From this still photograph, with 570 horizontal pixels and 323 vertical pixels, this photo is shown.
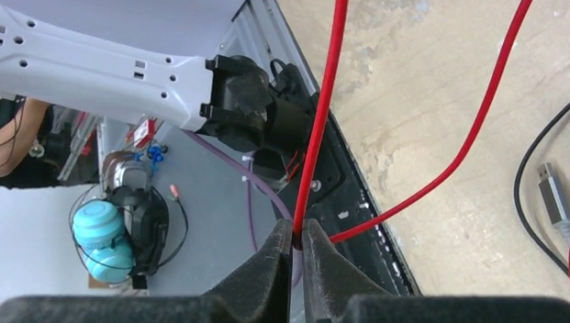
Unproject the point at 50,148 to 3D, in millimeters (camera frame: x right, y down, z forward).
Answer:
(-868, -47, 1505)

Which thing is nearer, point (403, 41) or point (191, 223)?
point (403, 41)

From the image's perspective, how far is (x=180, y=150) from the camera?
76.3cm

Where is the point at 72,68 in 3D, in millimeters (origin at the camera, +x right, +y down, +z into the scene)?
(-178, -78, 346)

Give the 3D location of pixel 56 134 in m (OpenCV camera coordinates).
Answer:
(-0.848, -0.099, 1.513)

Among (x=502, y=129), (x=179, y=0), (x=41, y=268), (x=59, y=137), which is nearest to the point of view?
(x=502, y=129)

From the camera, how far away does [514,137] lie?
12.64 inches

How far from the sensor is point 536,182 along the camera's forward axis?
0.301 m

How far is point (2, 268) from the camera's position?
2.203m

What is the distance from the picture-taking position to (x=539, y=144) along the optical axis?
1.003 ft

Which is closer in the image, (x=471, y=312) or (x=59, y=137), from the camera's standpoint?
(x=471, y=312)

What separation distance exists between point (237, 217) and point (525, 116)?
395mm

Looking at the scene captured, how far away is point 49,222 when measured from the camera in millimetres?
2513

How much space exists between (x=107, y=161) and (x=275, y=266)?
82.7 centimetres

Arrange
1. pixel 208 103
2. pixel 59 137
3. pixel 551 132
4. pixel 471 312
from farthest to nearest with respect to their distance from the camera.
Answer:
pixel 59 137, pixel 208 103, pixel 551 132, pixel 471 312

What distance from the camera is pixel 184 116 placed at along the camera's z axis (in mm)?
388

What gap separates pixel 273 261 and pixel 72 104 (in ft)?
1.122

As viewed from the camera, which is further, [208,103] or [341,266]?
[208,103]

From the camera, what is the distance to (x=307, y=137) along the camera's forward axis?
0.479m

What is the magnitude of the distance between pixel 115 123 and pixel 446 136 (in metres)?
1.054

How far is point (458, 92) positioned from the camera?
0.367 m

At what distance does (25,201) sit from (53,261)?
0.472 metres

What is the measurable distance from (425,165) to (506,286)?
12.8cm
